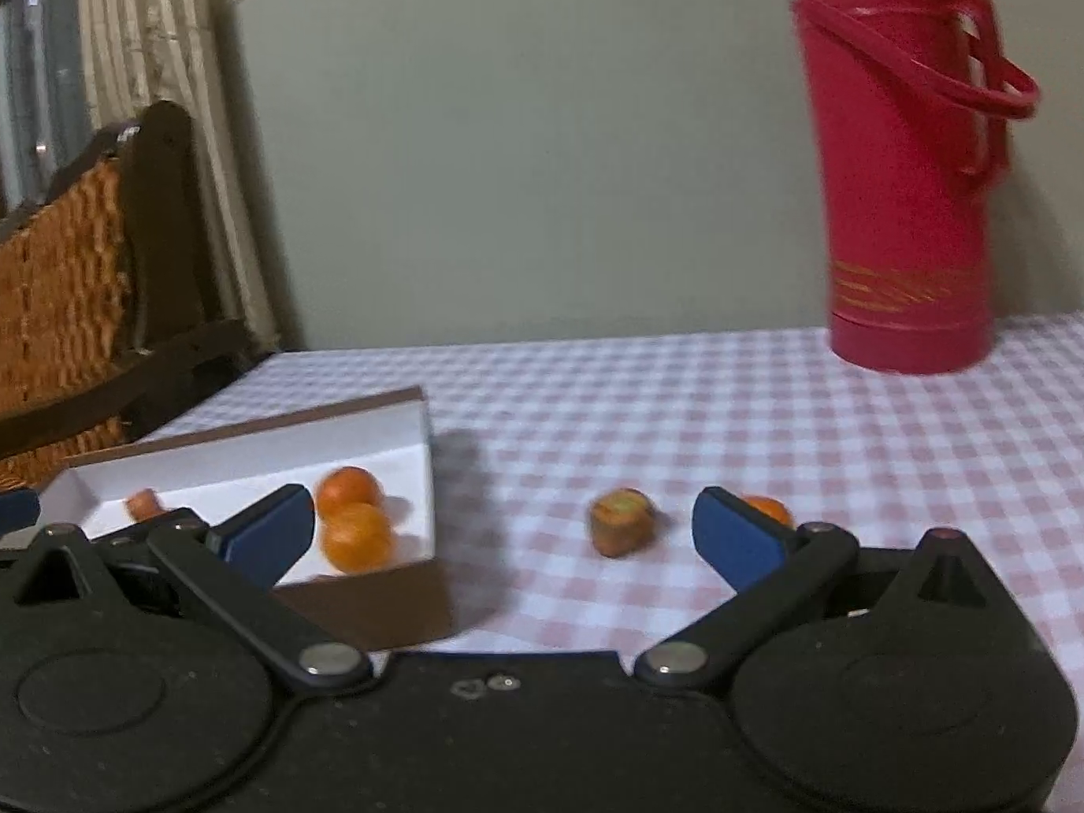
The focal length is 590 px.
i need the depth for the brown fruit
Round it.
Roughly 0.26 meters from the viewpoint.

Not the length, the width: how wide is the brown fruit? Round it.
Somewhere near 0.03 meters.

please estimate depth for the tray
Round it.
About 0.41 meters from the camera.

